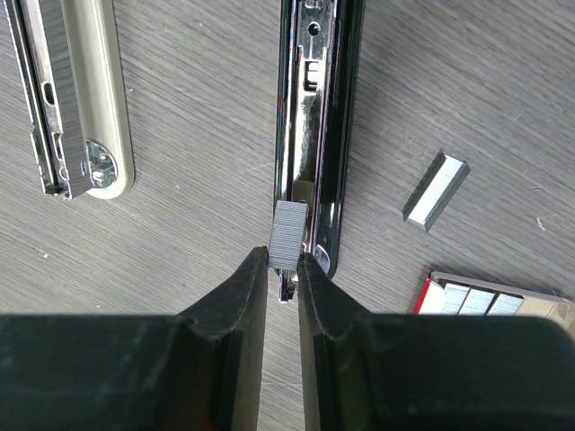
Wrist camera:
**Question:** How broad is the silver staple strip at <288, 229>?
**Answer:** approximately 1.2 cm

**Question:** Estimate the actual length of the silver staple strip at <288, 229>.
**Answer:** approximately 2.6 cm

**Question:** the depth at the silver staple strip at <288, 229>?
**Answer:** approximately 13.5 cm

